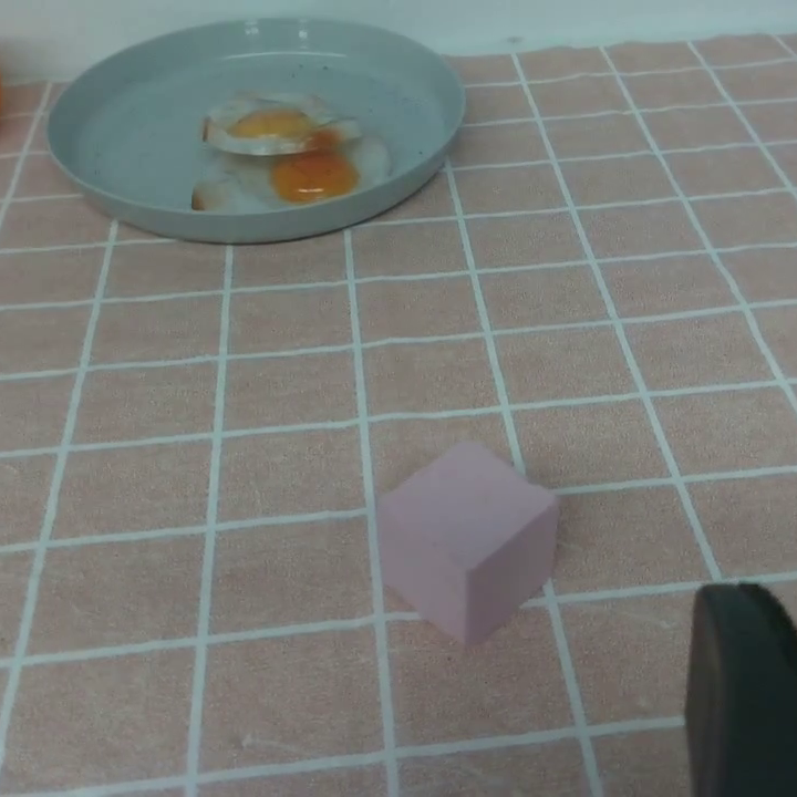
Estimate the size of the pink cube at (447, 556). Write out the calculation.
Actual size ≈ 4.8 cm
Opposite edges: (406, 602), (522, 474)
Size in the image = √((522 − 406)² + (602 − 474)²) = 173 px
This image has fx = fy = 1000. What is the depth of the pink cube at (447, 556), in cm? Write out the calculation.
Distance from the camera = focal length × actual size / size in the image = 1000 × 4.8 / 173 = 27.7 cm
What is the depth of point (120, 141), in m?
0.467
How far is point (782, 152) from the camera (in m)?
0.454
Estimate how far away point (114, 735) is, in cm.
25.4
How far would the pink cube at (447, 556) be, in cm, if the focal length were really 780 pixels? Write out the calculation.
Distance from the camera = focal length × actual size / size in the image = 780 × 4.8 / 173 = 21.6 cm
